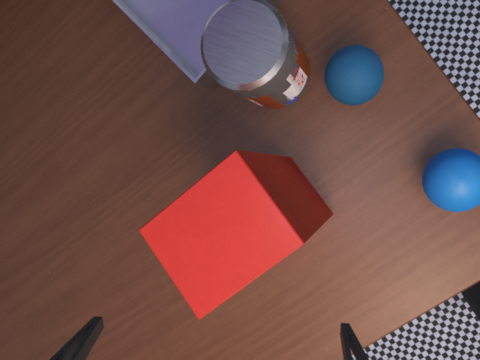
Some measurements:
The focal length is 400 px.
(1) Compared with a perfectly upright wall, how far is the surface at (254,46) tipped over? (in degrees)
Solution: 90
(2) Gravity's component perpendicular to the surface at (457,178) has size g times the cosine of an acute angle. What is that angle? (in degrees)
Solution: 9
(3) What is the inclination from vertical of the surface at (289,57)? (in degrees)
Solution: 1
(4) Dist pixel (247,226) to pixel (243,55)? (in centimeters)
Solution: 14.1
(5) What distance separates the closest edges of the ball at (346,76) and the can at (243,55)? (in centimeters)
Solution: 1.9
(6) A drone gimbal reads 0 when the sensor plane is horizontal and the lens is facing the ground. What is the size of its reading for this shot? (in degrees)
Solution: 20
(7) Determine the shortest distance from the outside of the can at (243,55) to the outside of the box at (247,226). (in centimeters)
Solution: 5.2
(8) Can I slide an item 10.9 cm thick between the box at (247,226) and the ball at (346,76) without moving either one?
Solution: no
